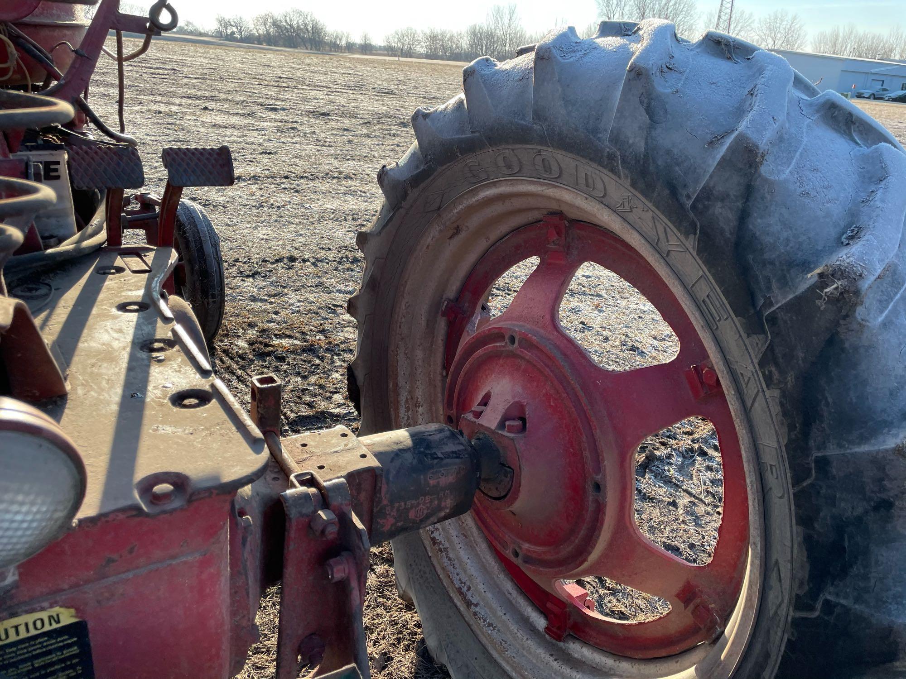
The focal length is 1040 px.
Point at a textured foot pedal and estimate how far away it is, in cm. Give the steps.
Position in the image: (105, 166)
Opposite edges: (69, 164), (144, 170)
Apparent size = √((144 - 69)² + (170 - 164)²) = 75 px
Real size ≈ 12.6 cm
Depth = focal length × real size / apparent size = 1040 × 12.6 / 75 = 174.7 cm
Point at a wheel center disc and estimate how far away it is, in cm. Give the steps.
Position in the image: (588, 442)
Opposite edges: (512, 232), (664, 652)
Apparent size = √((664 - 512)² + (652 - 232)²) = 447 px
Real size ≈ 74.7 cm
Depth = focal length × real size / apparent size = 1040 × 74.7 / 447 = 173.8 cm
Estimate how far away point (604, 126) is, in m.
1.493
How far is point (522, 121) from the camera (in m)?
1.608
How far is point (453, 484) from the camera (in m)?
1.693
